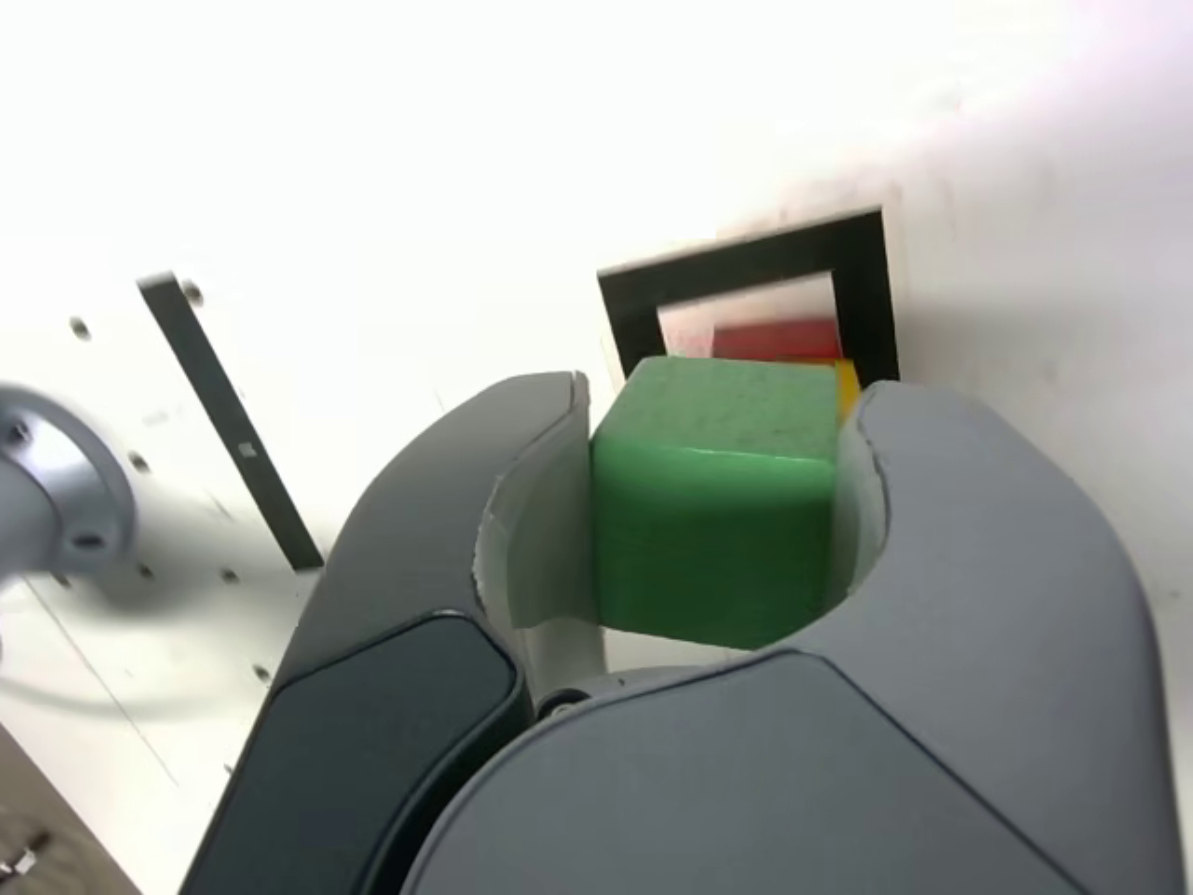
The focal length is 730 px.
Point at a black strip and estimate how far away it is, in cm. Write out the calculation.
Position in the image: (168, 302)
Endpoints: (154, 278), (312, 568)
Size in pixels = √((312 − 154)² + (568 − 278)²) = 330 px
True size ≈ 14.8 cm
Depth = focal length × true size ÷ size in pixels = 730 × 14.8 ÷ 330 = 32.7 cm
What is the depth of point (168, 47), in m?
0.254
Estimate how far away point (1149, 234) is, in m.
0.223
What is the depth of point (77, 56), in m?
0.262
